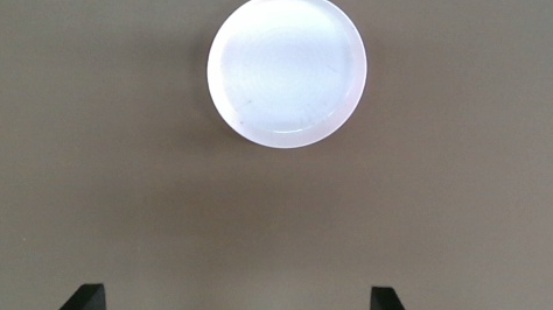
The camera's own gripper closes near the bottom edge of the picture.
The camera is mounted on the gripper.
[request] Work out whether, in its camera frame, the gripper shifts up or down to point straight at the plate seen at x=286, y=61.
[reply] Up.
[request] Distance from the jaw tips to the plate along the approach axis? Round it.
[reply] Approx. 15 inches.
